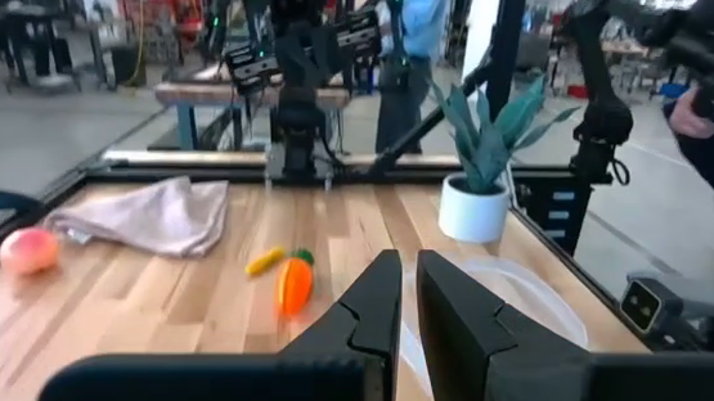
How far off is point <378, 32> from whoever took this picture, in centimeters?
Close to 47.2cm.

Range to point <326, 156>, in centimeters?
Around 79.9cm.

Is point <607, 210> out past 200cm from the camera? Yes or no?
Yes

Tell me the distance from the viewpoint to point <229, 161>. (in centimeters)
Approximately 83.5cm.

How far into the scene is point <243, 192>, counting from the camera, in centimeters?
Approximately 72.8cm.

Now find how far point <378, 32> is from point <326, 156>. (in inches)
Close to 13.9in.

